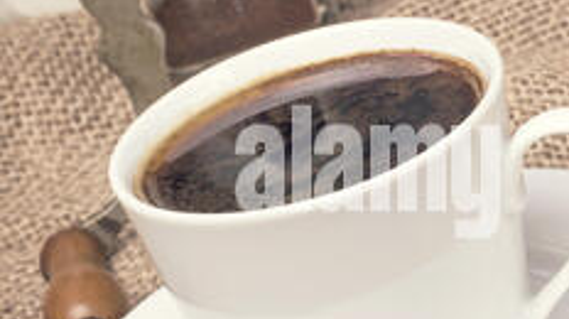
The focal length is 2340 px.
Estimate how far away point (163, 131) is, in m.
0.498
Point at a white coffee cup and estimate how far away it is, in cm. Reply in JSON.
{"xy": [366, 268], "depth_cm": 45.9}
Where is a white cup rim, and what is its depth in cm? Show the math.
Position in the image: (271, 67)
Opposite edges: (109, 170), (491, 42)
Size in the image = √((491 − 109)² + (170 − 42)²) = 403 px
Real size ≈ 8.6 cm
Depth = focal length × real size ÷ size in the image = 2340 × 8.6 ÷ 403 = 49.9 cm
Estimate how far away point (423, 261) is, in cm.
46.4
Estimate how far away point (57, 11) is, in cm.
71.0
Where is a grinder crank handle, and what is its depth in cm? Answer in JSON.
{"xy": [116, 6], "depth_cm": 61.1}
